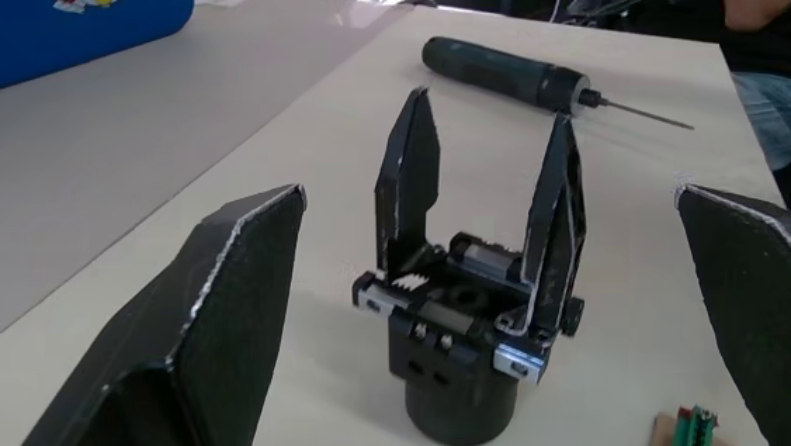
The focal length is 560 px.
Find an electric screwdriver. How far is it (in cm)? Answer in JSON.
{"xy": [541, 85], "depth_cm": 48.4}
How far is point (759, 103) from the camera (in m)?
0.913
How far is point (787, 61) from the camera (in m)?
0.940
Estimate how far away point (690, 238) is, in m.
0.096
